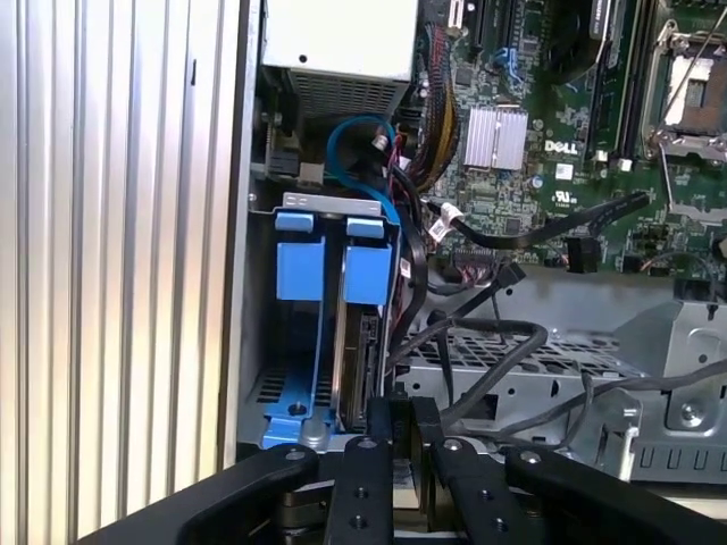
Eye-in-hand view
I want to know how far the spot at pixel [525, 328] is from the camera.

35.4 centimetres

Say which is nearer to the lens: the spot at pixel [247, 499] or the spot at pixel [126, 325].

the spot at pixel [247, 499]

What distance separates the spot at pixel [166, 141] from the camera?

33.9 centimetres

how far is the spot at pixel [509, 199] from the spot at pixel [166, 141] in real life

26.5 centimetres

How far does the spot at pixel [541, 108] lie from the point of view of this shot?

33.3 centimetres

From the spot at pixel [126, 325], how far is the spot at pixel [525, 328]?

31.6 centimetres

